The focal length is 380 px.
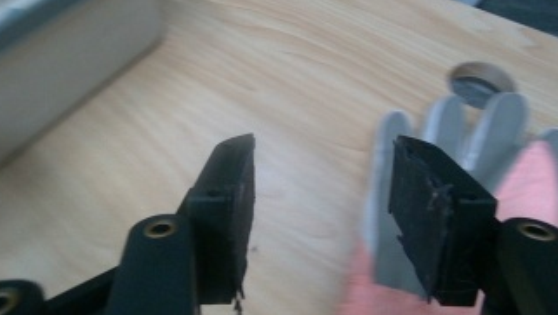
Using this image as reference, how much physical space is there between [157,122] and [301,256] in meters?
0.149

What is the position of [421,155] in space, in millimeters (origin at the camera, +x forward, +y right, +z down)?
(89, 34, 0)

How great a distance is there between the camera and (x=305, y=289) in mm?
215

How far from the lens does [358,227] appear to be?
0.232 m

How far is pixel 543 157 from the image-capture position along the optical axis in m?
0.188

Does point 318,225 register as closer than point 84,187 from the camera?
Yes

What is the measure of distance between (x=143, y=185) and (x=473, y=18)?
0.305m

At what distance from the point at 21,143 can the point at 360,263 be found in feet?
0.822

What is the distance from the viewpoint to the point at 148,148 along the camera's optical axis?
275mm

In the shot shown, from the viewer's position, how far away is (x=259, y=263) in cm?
22.5

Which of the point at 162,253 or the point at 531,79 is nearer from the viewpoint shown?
the point at 162,253

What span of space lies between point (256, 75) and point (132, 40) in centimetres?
10.4

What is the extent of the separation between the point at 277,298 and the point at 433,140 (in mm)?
131

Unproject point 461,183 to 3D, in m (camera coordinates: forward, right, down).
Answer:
(0.075, 0.037, 0.005)

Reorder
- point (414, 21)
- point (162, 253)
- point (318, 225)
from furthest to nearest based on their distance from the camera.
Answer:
point (414, 21) → point (318, 225) → point (162, 253)

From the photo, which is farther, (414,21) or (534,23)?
(534,23)

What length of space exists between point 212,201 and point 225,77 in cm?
24.8

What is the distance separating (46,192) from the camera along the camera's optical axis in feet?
0.857

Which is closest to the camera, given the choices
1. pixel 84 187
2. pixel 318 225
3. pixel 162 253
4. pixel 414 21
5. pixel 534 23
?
pixel 162 253

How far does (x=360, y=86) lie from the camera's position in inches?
11.49

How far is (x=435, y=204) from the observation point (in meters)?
0.076

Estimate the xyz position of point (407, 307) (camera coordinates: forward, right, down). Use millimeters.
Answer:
(167, 57, 66)

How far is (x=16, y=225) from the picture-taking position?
24.9cm
